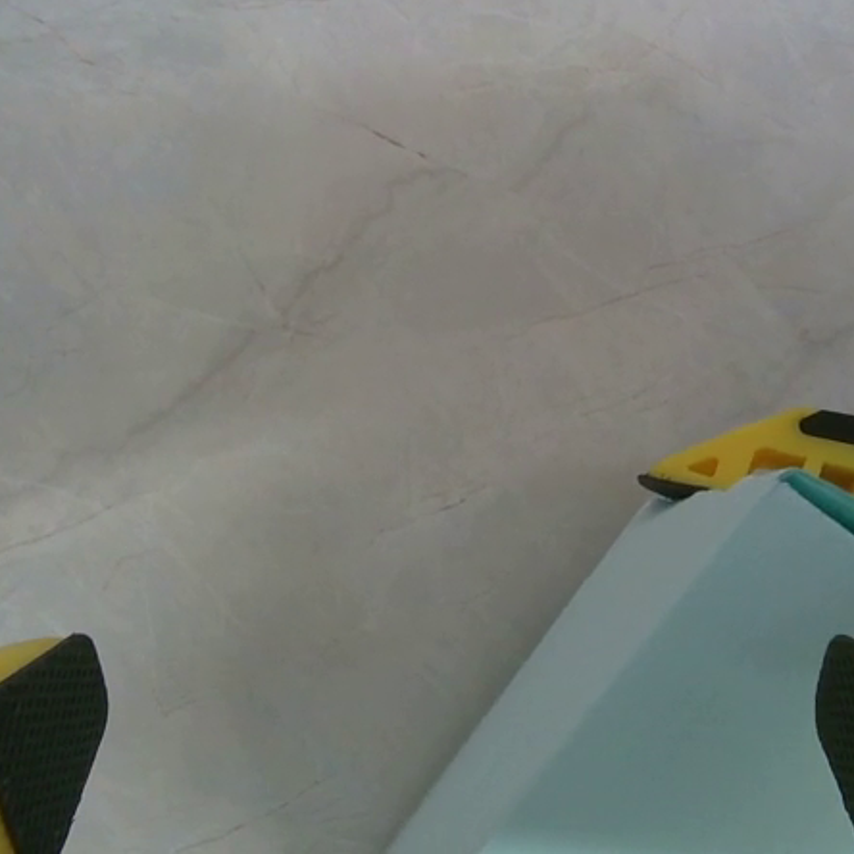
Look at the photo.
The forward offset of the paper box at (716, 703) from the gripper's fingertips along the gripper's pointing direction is 17 millimeters.
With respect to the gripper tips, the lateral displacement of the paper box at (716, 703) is 41 millimeters right.
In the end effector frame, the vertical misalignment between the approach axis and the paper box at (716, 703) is 23 millimeters down.
